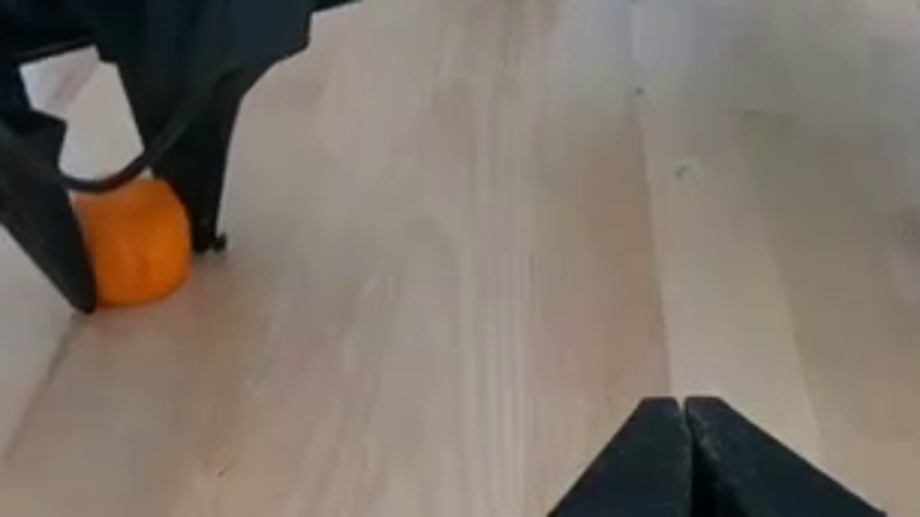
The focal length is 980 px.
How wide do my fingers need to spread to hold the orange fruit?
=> 3.0 cm
